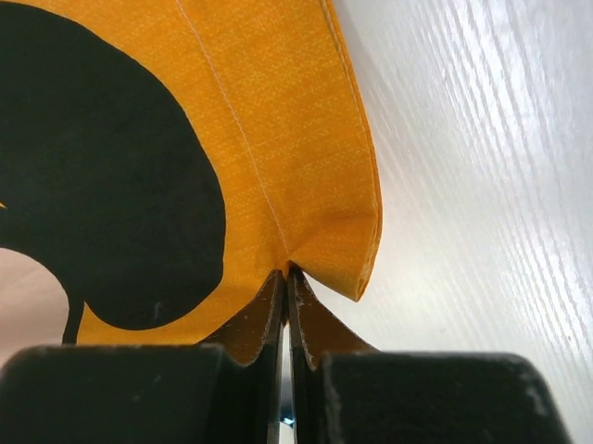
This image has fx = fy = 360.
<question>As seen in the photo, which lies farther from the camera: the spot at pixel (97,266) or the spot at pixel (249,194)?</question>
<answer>The spot at pixel (97,266).</answer>
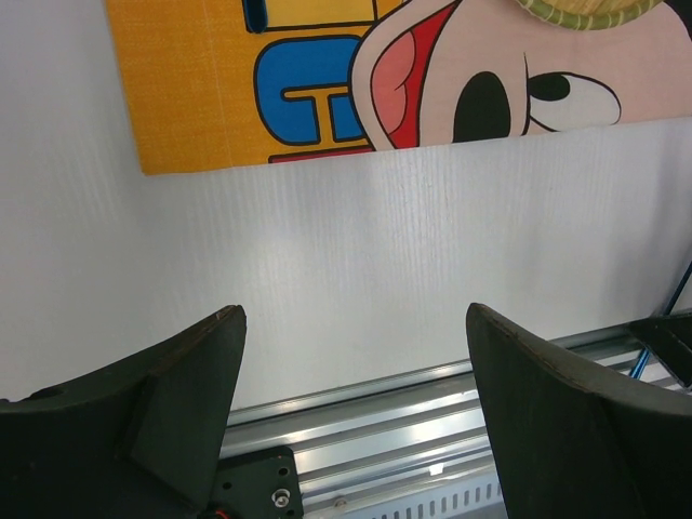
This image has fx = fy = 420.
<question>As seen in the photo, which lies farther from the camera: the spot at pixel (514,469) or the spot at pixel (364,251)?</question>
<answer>The spot at pixel (364,251).</answer>
